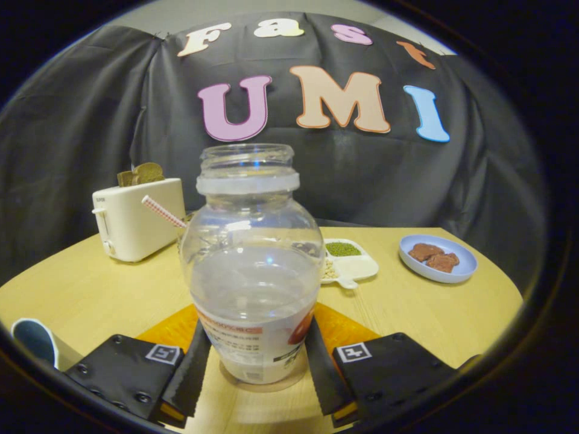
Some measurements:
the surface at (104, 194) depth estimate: 10 inches
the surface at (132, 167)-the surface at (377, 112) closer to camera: the surface at (377, 112)
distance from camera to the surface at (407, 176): 24 inches
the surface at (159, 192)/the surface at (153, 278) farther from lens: the surface at (159, 192)
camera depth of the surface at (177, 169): 28 inches
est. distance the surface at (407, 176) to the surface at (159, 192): 29 inches
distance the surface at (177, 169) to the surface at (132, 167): 10 inches
